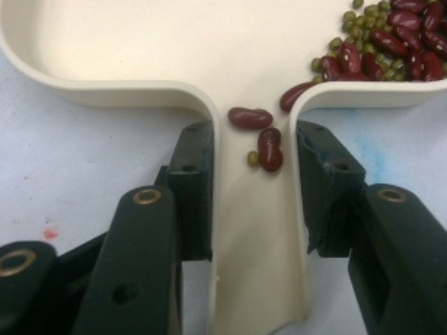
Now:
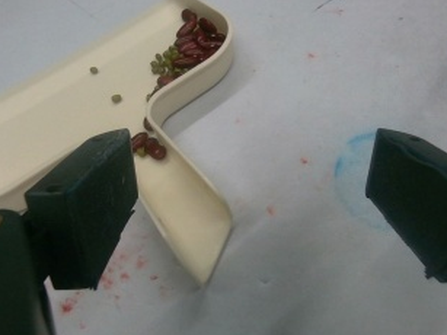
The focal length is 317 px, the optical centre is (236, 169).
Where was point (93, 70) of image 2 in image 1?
out of view
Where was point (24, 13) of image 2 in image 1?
out of view
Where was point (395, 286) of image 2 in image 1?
[324, 281]
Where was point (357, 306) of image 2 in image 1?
[283, 309]
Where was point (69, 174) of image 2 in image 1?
on the gripper
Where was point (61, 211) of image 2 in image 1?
on the gripper
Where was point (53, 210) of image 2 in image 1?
on the gripper
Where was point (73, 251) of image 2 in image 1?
on the gripper
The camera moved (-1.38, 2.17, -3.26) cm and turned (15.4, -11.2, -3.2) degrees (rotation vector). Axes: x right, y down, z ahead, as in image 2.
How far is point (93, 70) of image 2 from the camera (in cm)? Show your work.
Same point in image 1: out of view, so can't triangulate
Depth ~ 20.3 cm
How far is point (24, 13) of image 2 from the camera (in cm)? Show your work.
Same point in image 1: out of view, so can't triangulate
Depth ~ 25.8 cm
